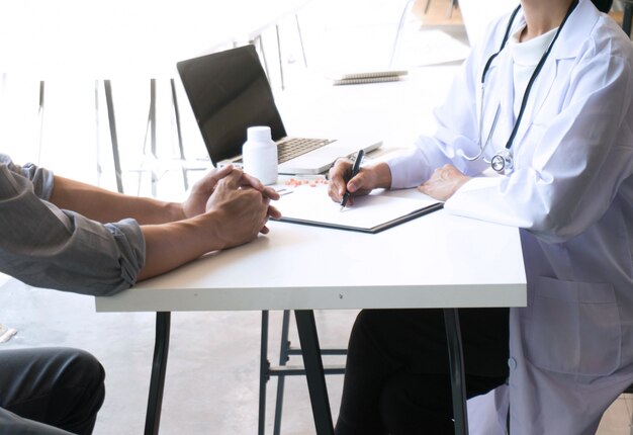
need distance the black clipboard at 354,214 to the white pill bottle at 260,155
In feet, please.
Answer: 1.0
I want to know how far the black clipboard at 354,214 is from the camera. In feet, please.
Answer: 6.9
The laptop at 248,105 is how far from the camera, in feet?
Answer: 9.0
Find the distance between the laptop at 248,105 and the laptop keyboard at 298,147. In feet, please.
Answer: 0.5
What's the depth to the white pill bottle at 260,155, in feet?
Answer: 7.7
